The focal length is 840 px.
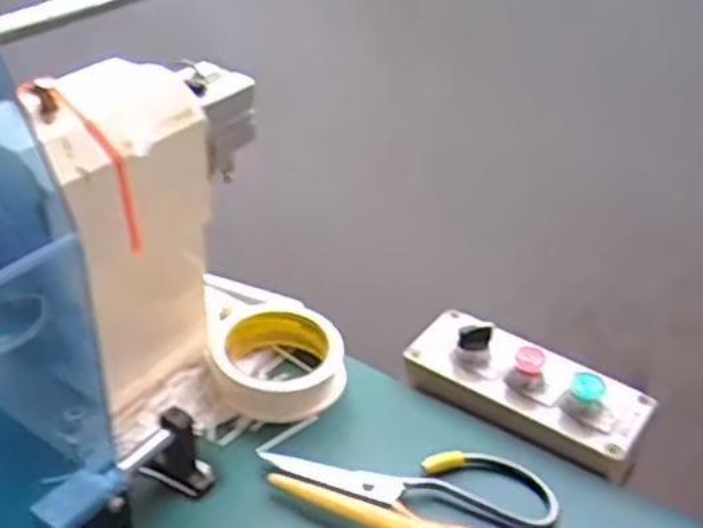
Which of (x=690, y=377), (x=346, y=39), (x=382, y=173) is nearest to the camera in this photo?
(x=690, y=377)

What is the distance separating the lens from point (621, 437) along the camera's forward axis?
0.59 m

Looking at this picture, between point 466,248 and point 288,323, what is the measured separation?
0.80 m

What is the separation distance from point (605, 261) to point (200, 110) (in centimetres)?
65.0

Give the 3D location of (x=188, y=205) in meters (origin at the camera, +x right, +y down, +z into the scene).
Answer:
(-0.117, -0.042, 0.609)

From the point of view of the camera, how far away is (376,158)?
4.857ft

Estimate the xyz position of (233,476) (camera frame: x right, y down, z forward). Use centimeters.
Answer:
(-7.8, 14.1, 56.2)

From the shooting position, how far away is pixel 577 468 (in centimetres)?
58.2

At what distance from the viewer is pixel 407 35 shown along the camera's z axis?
118.7 cm

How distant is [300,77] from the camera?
1467mm

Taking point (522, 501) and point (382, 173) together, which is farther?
point (382, 173)

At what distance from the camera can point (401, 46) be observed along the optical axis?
3.985ft

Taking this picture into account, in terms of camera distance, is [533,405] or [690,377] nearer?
[533,405]

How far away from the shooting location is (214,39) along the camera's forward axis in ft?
4.69

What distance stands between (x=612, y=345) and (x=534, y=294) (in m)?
0.16

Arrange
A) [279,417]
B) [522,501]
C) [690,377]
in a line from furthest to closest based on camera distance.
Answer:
1. [690,377]
2. [279,417]
3. [522,501]

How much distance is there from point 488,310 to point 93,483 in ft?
3.36

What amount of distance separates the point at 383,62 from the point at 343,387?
756 millimetres

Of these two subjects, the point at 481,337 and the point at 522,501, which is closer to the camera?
the point at 522,501

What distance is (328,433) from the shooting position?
2.060 feet

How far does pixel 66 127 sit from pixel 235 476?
24.7 centimetres

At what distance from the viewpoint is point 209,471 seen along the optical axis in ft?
1.84

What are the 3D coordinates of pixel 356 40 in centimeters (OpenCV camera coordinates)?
(0.8, -34.1, 129.0)
